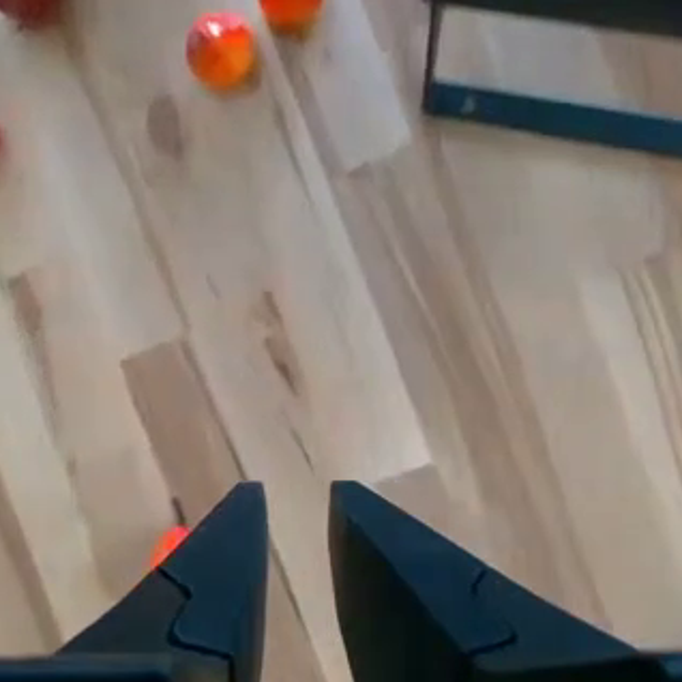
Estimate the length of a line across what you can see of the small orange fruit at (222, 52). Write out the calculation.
True size: about 3.2 cm
Edges: (187, 52), (256, 52)
Size in the image = 256 - 187 = 69 px
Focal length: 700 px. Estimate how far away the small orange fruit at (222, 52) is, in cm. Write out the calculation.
Depth = focal length * true size / size in the image = 700 * 3.2 / 69 = 32.5 cm
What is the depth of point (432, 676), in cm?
6.6
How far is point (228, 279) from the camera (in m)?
0.35
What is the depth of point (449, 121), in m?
0.32
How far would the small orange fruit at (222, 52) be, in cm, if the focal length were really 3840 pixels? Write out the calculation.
Depth = focal length * true size / size in the image = 3840 * 3.2 / 69 = 178.1 cm
